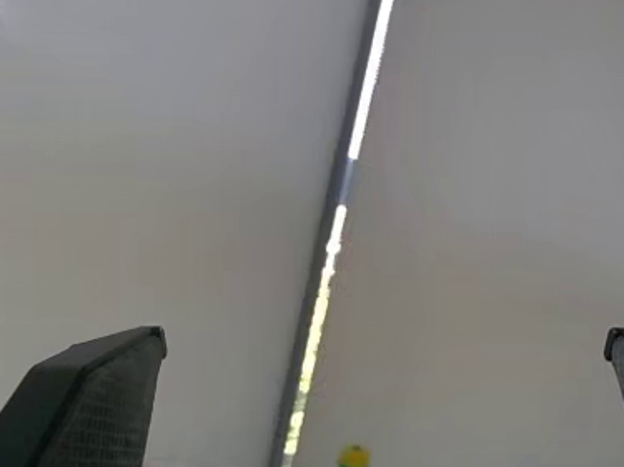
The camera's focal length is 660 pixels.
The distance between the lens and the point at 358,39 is 90.1 centimeters.
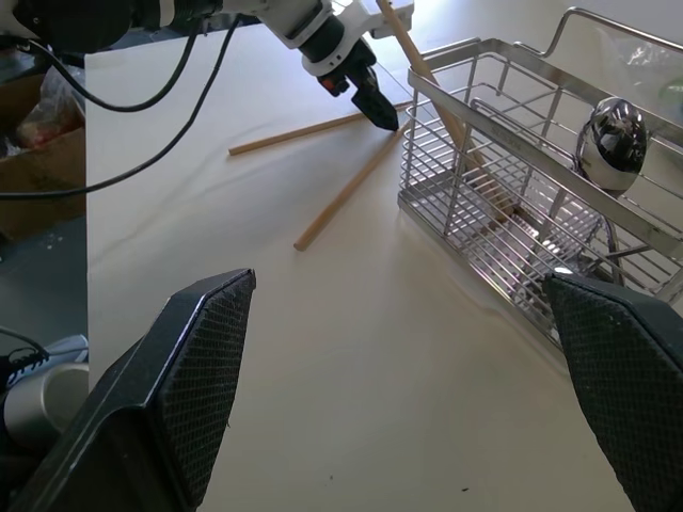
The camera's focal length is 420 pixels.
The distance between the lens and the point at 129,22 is 27.9 centimeters.
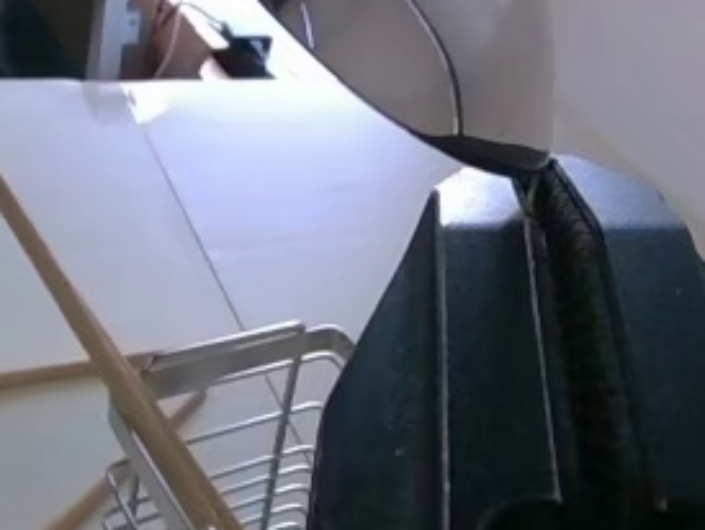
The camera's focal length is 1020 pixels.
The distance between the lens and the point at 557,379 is 7.0 centimeters.
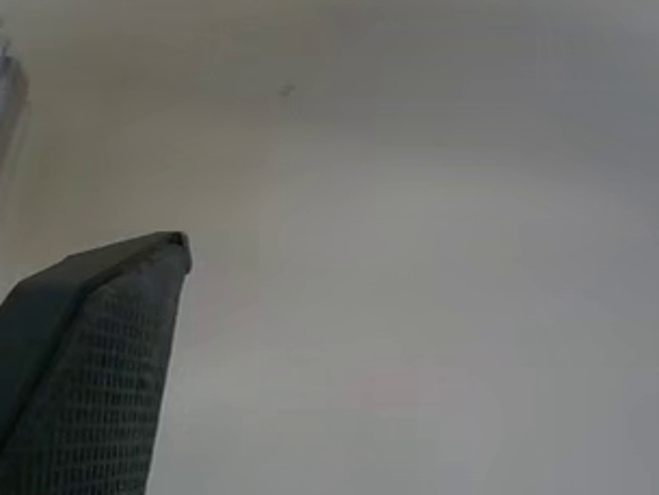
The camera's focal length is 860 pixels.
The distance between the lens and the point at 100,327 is 7.8 centimeters.
